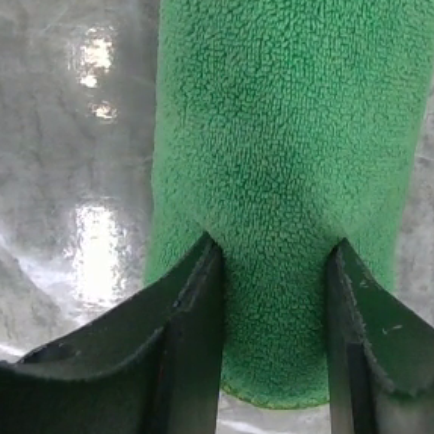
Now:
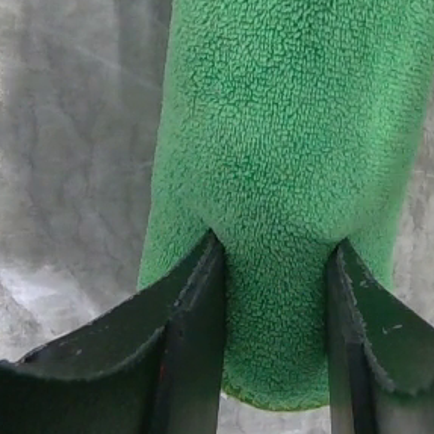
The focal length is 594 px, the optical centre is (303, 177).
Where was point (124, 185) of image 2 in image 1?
[127, 179]
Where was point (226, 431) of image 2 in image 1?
[241, 412]
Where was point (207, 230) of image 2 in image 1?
moved
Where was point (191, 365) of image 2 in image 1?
on the gripper
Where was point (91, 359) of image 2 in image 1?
on the gripper
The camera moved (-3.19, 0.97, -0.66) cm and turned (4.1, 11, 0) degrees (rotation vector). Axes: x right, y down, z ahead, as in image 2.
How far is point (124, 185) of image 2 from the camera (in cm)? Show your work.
Match in image 1: (127, 179)
Lens distortion: small
Corrected for the turn = (127, 179) rotated by (-4.1, -11, 0) degrees = (-7, 224)
Shift in x = -7 - 124 = -131 px
Pixels from centre = -7 - 303 = -310 px
Depth = (focal length * move right - pixels from centre * move ahead) / shift = (594 * (-3.19) - (-310) * (-0.66)) / (-131) = (-1894.86 - 204.6) / (-131) = -2099.46 / (-131) = 16.0 cm
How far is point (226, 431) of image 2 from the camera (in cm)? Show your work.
Match in image 1: (241, 412)
Lens distortion: small
Corrected for the turn = (241, 412) rotated by (-4.1, -11, 0) degrees = (118, 474)
Shift in x = 118 - 226 = -108 px
Pixels from centre = 118 - 303 = -185 px
Depth = (focal length * move right - pixels from centre * move ahead) / shift = (594 * (-3.19) - (-185) * (-0.66)) / (-108) = (-1894.86 - 122.1) / (-108) = -2016.96 / (-108) = 18.7 cm
